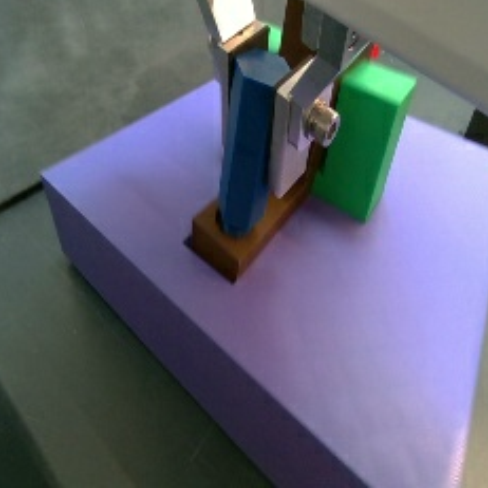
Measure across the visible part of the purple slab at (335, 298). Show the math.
Physical size: about 23.4 cm
Opposite edges: (68, 257), (483, 321)
Size in pixels = sqrt((483 - 68)^2 + (321 - 257)^2) = 420 px
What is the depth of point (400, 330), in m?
0.143
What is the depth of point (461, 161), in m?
0.233
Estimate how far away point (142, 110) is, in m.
0.346
